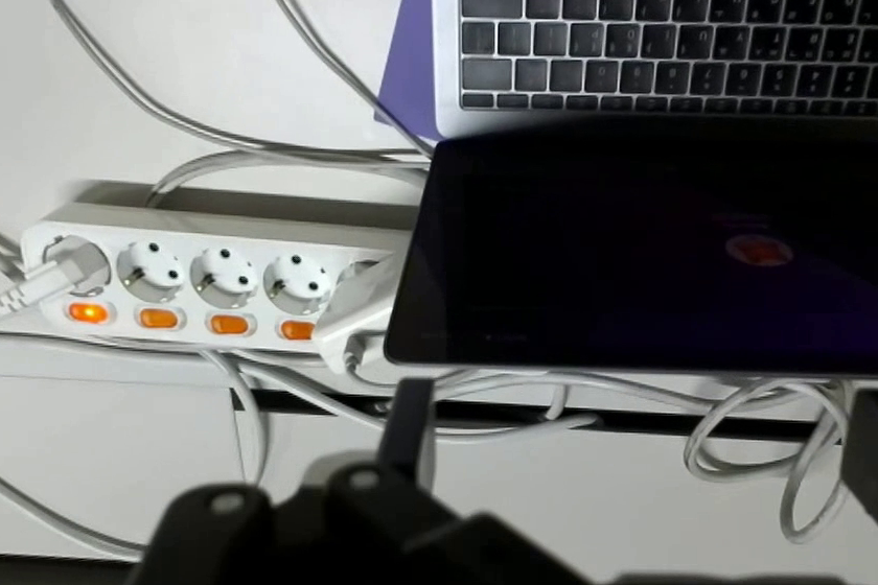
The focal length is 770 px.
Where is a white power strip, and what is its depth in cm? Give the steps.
Location: (225, 278)
Endpoints: (206, 343), (217, 214)
Apparent span = sqrt((217 - 206)^2 + (343 - 214)^2) = 129 px
True span: about 7.9 cm
Distance from the camera = focal length * true span / apparent span = 770 * 7.9 / 129 = 47.2 cm
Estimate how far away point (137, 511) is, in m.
0.595
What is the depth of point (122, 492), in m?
0.586
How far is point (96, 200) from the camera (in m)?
0.467
